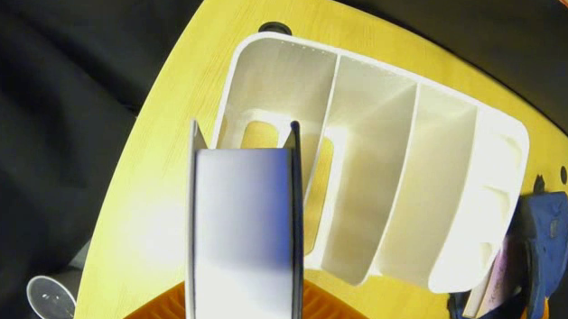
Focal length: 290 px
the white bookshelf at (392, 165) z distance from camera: 27.0 cm.
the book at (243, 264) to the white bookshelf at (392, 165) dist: 21.7 cm.
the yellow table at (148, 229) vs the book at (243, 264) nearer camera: The book.
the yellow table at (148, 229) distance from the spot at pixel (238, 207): 29.0 cm.
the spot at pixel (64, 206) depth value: 64.1 cm.
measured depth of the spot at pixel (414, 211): 33.6 cm.
